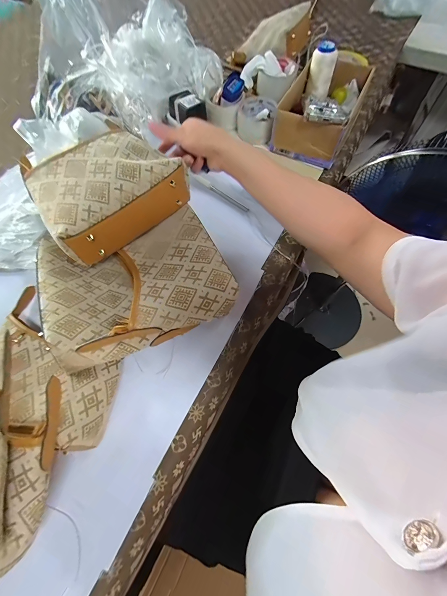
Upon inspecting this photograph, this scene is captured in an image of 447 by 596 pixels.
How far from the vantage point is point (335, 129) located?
469 millimetres

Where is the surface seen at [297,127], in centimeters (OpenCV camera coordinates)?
(13.9, -31.9, 49.3)

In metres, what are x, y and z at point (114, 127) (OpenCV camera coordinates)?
(-0.185, -0.290, 0.447)

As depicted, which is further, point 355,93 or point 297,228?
point 355,93

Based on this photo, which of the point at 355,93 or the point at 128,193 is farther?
the point at 355,93

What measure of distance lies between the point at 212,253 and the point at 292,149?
32.4cm

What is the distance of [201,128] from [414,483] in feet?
1.43

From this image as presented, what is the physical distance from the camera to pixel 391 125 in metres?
1.67

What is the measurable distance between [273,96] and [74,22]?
421 mm

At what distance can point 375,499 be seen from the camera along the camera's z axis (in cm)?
18.5

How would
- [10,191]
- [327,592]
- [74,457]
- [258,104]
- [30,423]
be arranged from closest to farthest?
[327,592] < [30,423] < [74,457] < [10,191] < [258,104]

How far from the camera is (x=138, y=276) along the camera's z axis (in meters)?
0.36

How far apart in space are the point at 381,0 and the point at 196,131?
1.06m

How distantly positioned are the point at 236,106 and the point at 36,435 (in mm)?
647

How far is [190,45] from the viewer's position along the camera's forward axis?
0.58 m

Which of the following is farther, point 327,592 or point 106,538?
point 106,538

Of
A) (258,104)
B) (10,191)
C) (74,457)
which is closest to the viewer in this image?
(74,457)

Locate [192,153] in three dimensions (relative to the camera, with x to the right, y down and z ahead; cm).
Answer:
(-4.7, -21.9, 39.8)

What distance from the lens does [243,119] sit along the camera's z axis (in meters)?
0.56

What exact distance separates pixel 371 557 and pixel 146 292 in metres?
0.32

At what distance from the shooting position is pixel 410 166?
468 mm

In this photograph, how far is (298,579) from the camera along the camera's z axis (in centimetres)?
19.6

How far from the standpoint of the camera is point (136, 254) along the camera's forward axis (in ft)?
1.27
